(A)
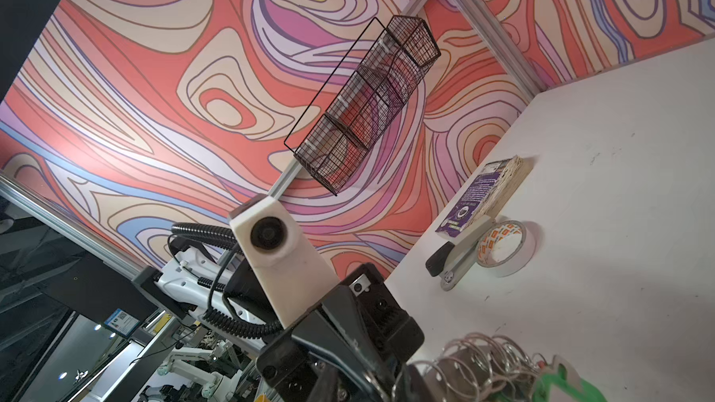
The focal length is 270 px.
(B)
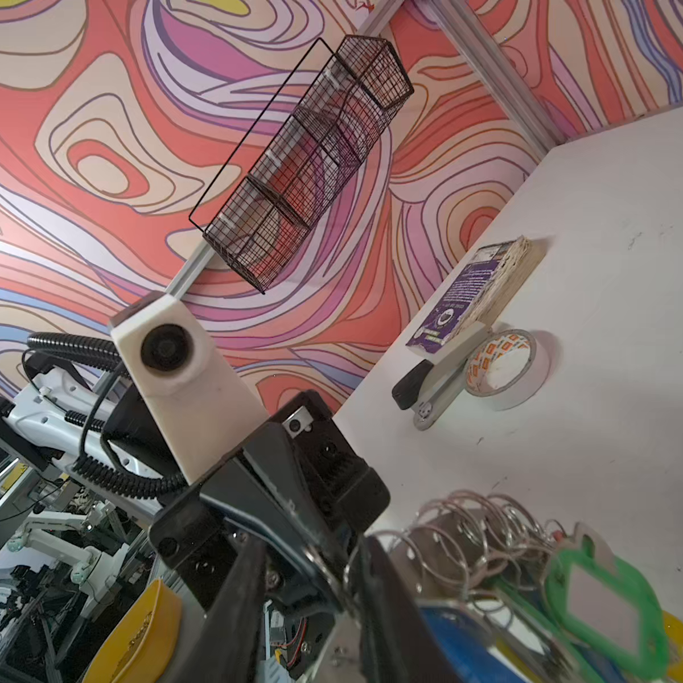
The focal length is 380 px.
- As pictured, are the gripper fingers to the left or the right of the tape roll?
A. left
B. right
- A. left
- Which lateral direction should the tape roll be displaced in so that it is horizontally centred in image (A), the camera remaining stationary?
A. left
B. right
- A. left
